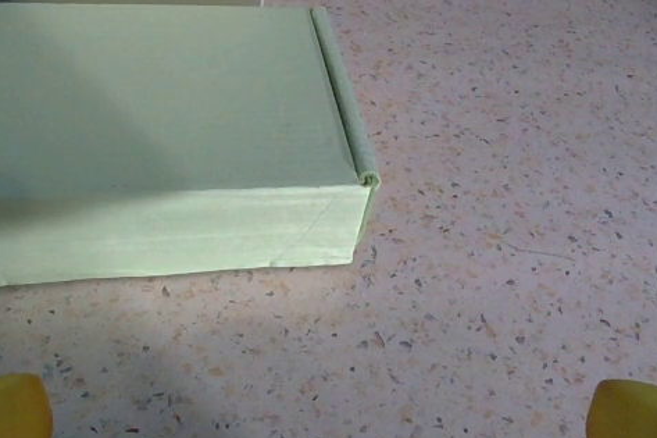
To face the pale light-green card box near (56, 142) head-on, the arm should shift in its camera frame up.
The off-center distance of the pale light-green card box from the gripper centerline is 8.0cm to the left.
The forward offset of the pale light-green card box from the gripper's fingertips along the gripper's pointing direction is 8.8cm.
